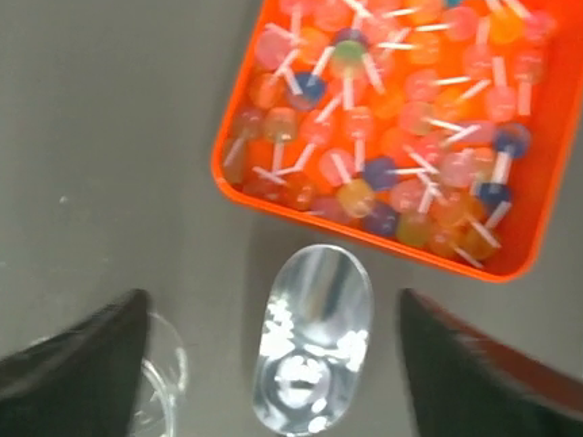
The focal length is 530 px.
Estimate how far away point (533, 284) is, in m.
0.352
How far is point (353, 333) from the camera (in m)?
0.283
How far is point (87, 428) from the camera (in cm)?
10.1
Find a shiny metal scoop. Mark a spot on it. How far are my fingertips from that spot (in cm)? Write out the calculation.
Where the fingertips would meet: at (273, 302), depth ≈ 14.9 cm
Shiny metal scoop: at (321, 301), depth ≈ 27.6 cm
Forward = object depth − fingertip depth = 27.6 − 14.9 = 12.7 cm
Right of the fingertips ≈ 2.2 cm
Down from the fingertips ≈ 1.6 cm
Total distance = √(forward² + right² + down²) = √(12.7² + 2.2² + 1.6²) = 13.0 cm
